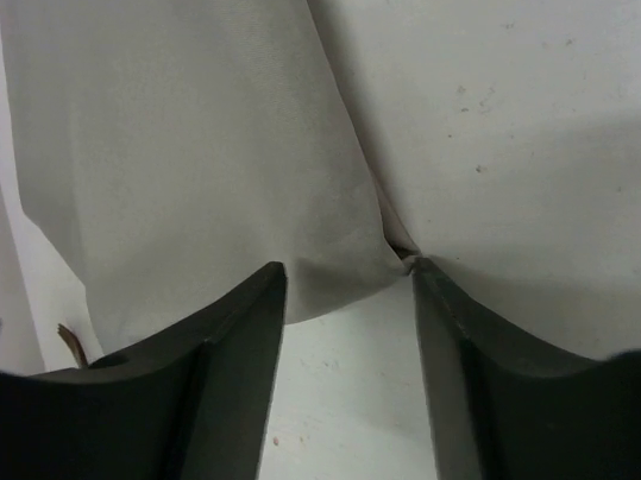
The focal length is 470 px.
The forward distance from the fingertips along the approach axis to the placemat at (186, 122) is 89 millimeters.
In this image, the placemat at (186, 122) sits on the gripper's left.
